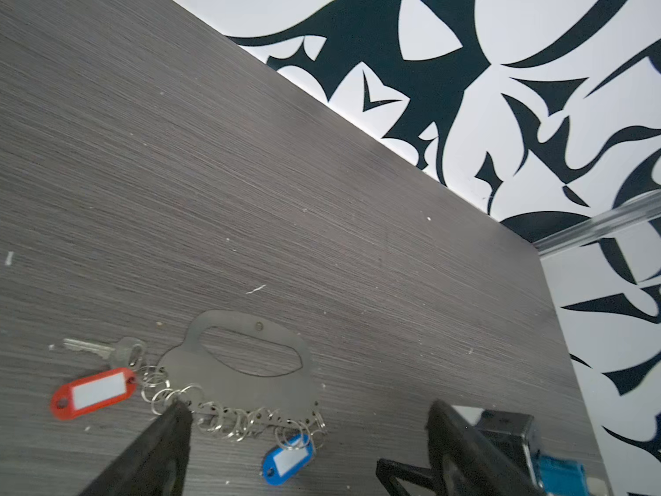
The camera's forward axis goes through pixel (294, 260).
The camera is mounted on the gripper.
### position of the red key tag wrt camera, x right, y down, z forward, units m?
[-0.145, 0.092, 0.207]

